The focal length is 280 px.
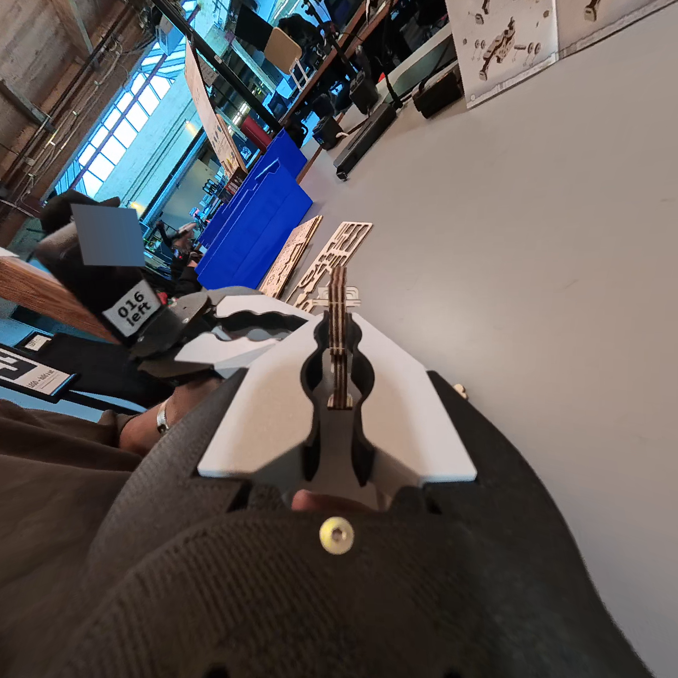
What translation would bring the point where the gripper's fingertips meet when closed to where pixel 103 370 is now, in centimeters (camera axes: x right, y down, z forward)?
(-99.2, 14.7, 104.4)

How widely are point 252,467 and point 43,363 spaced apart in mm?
1061

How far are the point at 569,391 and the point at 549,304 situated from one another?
0.05m

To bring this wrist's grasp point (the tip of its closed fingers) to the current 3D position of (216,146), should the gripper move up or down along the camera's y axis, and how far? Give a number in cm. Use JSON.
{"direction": "up", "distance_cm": 82.2}

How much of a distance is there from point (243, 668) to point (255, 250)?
59.9 centimetres

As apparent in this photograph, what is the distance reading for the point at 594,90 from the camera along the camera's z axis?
200 mm

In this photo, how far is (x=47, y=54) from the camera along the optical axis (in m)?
3.68

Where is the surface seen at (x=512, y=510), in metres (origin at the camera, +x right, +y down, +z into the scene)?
(0.035, 0.035, 0.057)

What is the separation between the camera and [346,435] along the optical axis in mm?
212

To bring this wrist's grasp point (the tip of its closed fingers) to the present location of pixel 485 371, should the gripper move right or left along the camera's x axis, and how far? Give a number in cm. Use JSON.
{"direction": "right", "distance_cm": 8.2}

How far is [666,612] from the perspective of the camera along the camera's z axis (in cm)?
8.4

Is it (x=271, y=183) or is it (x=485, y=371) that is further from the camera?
(x=271, y=183)

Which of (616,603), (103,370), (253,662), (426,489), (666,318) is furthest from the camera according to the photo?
(103,370)

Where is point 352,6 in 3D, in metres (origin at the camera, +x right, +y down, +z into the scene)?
(0.106, -2.651, 2.271)

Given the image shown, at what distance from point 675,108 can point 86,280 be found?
1.182 ft

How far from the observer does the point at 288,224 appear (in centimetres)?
58.9

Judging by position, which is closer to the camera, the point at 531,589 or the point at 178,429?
the point at 531,589

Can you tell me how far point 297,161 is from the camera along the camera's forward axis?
85.4cm

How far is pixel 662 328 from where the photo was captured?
0.12 m

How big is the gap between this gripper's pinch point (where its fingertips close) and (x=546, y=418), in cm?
10.9

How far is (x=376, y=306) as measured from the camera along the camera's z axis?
0.26 m

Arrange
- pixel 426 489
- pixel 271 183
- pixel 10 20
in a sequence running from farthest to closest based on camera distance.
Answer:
pixel 10 20 → pixel 271 183 → pixel 426 489

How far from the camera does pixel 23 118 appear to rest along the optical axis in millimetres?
3983

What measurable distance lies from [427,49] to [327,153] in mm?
291

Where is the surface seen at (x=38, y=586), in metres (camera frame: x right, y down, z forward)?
(-0.173, 0.142, 0.163)

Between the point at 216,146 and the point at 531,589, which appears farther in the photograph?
the point at 216,146

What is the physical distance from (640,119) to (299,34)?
322.9cm
